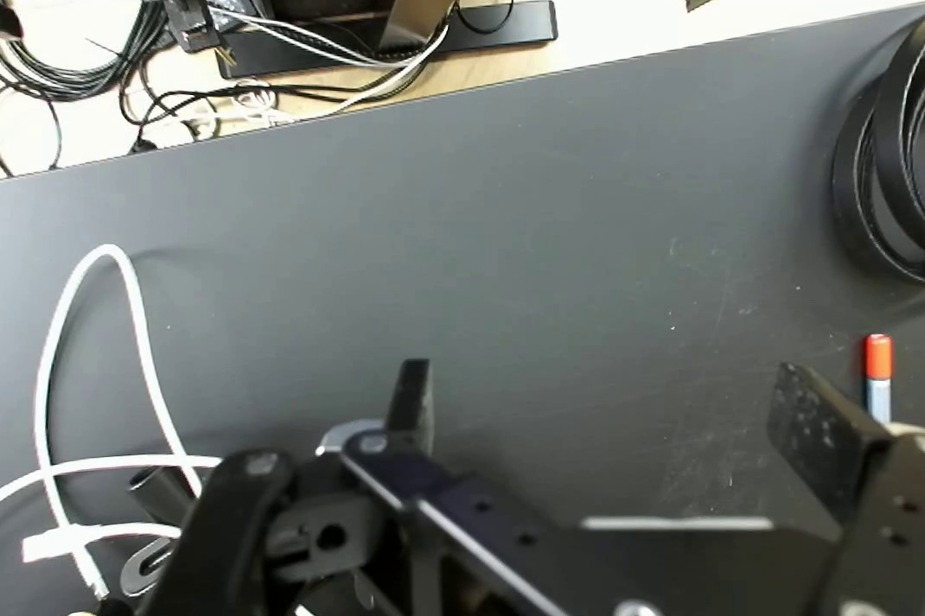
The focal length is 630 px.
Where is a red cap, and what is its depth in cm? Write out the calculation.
Position in the image: (877, 342)
Edge pixels: (879, 333), (879, 378)
Size in the image = 378 − 333 = 45 px
Actual size ≈ 4.1 cm
Depth = focal length × actual size ÷ size in the image = 630 × 4.1 ÷ 45 = 57.4 cm
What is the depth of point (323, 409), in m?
0.466
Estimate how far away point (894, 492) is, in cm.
9.5
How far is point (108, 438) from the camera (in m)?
0.431
